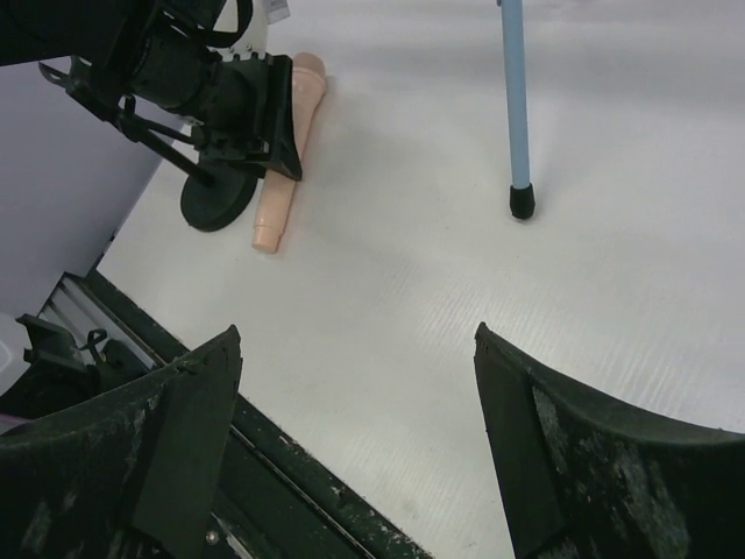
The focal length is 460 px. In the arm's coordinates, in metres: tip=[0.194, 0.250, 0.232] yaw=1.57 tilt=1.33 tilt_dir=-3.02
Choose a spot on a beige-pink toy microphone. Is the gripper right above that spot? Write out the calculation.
Beige-pink toy microphone: pixel (309, 72)
Where the gripper would land: (506, 422)
Error right in the image ≈ -0.155 m
Error up in the image ≈ 0.377 m
Image right, in the arm's axes = (cos(yaw), sin(yaw)) = (cos(1.57), sin(1.57)) = (0.001, 1.000)
Image up, in the arm's axes = (-sin(yaw), cos(yaw)) = (-1.000, 0.001)
Move = error right * image right + error up * image up = -0.155 * (0.001, 1.000) + 0.377 * (-1.000, 0.001) = (-0.377, -0.155) m
New position = tip + move = (0.194, 0.250) + (-0.377, -0.155) = (-0.183, 0.095) m
Distance to move = sqrt((-0.377)^2 + (-0.155)^2) = 0.408 m
Lined up (within 0.02 m)? 0.408 >= 0.02, so no
